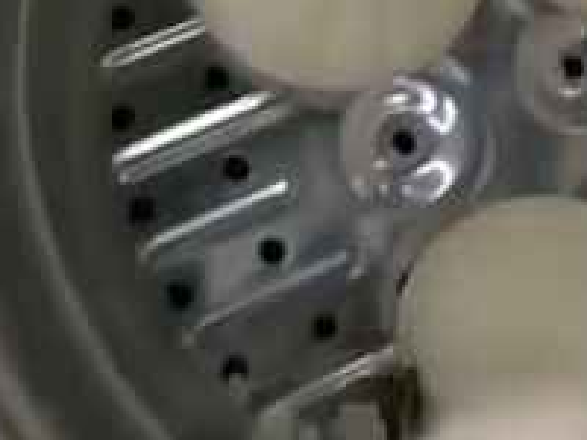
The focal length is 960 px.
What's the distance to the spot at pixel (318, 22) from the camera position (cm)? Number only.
22.1
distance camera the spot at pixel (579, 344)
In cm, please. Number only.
22.2
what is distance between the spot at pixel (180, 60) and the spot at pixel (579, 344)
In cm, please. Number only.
12.2
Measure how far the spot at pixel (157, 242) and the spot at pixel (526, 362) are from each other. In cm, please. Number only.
9.5
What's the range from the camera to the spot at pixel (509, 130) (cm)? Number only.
25.1
